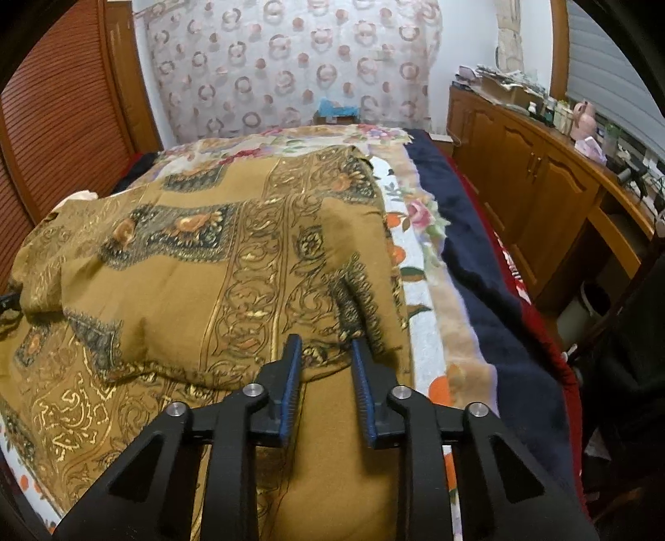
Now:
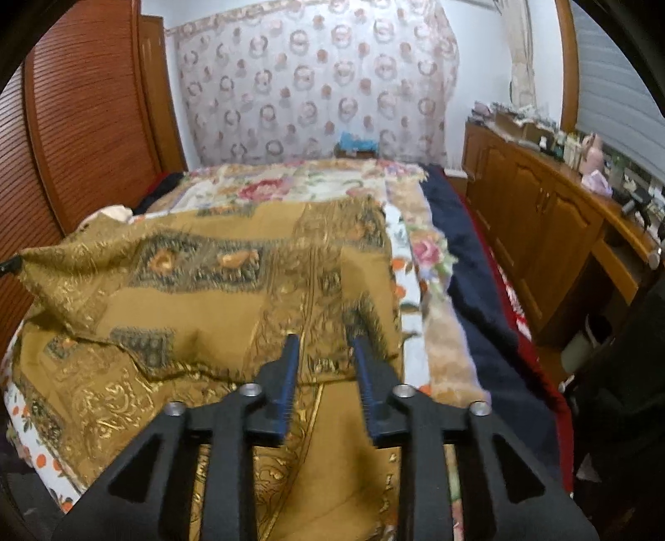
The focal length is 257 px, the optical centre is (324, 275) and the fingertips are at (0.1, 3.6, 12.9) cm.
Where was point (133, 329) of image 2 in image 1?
[87, 324]
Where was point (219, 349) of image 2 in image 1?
[171, 343]
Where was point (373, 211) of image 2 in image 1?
[359, 160]
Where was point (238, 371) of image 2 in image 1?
[195, 371]
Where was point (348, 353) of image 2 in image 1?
[339, 337]
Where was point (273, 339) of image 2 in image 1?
[238, 324]
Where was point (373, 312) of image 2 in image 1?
[365, 283]
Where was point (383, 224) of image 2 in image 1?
[371, 176]
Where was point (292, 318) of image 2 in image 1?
[261, 295]
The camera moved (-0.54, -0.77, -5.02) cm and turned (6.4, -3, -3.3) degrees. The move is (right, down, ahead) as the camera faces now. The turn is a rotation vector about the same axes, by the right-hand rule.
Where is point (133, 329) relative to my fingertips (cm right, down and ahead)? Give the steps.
In image 1: (87, 324)
Lens distortion: too large to triangulate
Depth ~ 19.1 cm
Right of the camera ~ -18.3 cm
Down from the camera ~ 5.1 cm
Offset = (right, down, depth) - fingertips = (-18.3, 5.1, 19.1) - (0.1, 3.6, 12.9) = (-18.4, 1.5, 6.2) cm
Between the fingers? no
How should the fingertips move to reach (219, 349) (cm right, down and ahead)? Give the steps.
In image 1: (171, 343)
Lens distortion: too large to triangulate
Depth ~ 17.3 cm
Right of the camera ~ -7.8 cm
Down from the camera ~ 5.5 cm
Offset = (right, down, depth) - fingertips = (-7.8, 5.5, 17.3) - (0.1, 3.6, 12.9) = (-7.9, 1.9, 4.4) cm
Between the fingers? no
